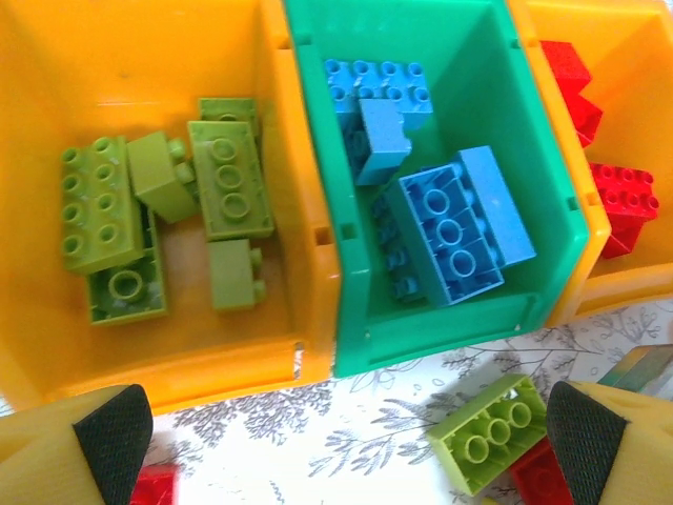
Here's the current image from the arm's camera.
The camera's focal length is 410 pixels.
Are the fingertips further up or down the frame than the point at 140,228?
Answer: Down
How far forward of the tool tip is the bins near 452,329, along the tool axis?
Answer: Approx. 9.8 cm
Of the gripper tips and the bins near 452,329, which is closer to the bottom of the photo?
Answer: The gripper tips
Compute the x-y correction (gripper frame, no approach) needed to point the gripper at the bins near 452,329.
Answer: Right: 5.4 cm and down: 5.2 cm
